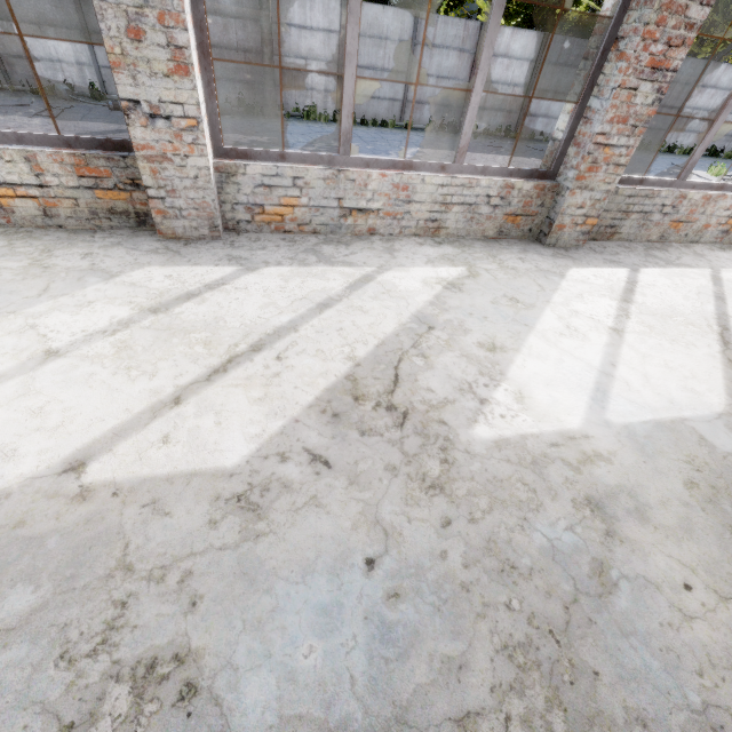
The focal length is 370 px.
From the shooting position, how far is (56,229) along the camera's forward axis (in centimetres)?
362

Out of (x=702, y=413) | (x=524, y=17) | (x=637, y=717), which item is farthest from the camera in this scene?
(x=524, y=17)

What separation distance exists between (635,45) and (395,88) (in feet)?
49.7

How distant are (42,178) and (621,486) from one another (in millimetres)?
5196

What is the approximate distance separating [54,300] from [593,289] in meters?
4.99

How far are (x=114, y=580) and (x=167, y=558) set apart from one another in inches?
7.8

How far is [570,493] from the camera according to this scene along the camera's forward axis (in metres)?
2.06

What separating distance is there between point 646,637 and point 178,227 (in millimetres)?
4521

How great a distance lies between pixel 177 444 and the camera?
6.61 ft

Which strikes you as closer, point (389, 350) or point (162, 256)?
point (389, 350)

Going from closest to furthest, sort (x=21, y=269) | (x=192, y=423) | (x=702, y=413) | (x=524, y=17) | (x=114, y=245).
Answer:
(x=192, y=423) → (x=702, y=413) → (x=21, y=269) → (x=114, y=245) → (x=524, y=17)

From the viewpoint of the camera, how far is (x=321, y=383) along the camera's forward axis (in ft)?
8.12

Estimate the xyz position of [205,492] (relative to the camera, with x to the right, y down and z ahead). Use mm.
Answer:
(-805, 633, 1833)

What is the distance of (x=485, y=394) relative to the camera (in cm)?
258

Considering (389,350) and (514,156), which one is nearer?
(389,350)

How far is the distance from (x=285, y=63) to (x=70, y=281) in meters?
15.9

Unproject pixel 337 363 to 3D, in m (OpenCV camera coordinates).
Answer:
(-0.20, -0.02, 2.64)

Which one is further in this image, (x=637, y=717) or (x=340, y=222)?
(x=340, y=222)

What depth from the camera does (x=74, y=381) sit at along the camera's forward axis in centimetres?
226

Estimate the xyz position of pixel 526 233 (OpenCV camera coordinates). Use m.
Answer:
(2.09, -1.72, 4.76)

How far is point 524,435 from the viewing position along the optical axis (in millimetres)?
2340

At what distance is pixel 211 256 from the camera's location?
357cm

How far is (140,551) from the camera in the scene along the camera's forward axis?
63.2 inches
